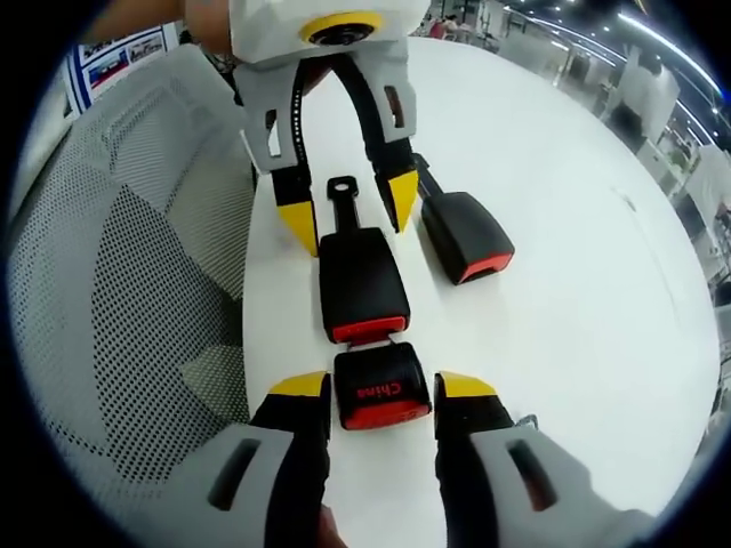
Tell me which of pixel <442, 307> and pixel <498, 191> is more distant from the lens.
pixel <498, 191>
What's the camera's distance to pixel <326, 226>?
around 21.0 cm
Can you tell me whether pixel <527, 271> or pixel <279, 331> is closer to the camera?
pixel <279, 331>
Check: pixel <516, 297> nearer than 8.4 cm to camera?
no
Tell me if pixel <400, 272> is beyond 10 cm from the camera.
yes
